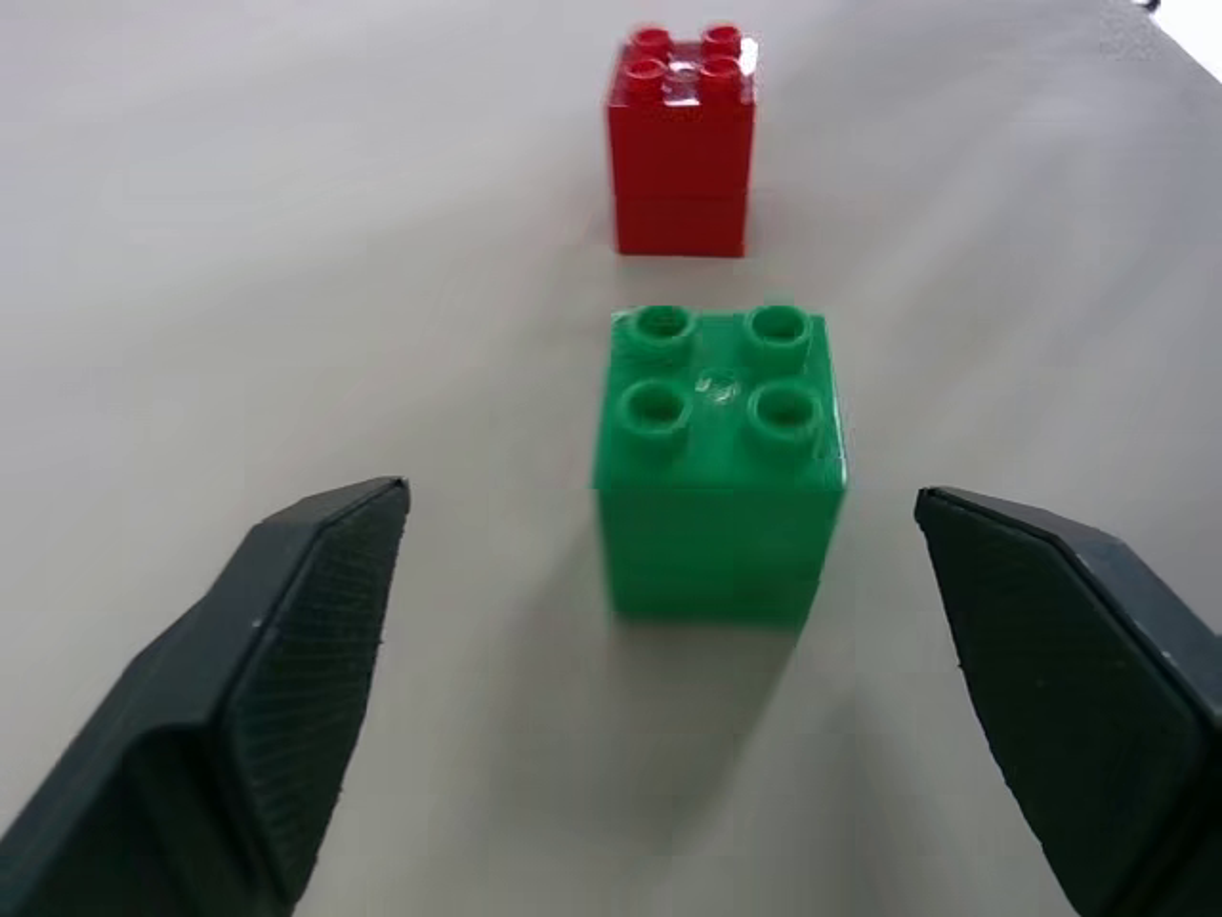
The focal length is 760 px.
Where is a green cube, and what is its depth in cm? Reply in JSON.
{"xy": [718, 463], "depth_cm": 9.6}
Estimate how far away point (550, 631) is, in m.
0.118
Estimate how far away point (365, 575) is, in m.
0.082
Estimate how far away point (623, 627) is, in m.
0.118
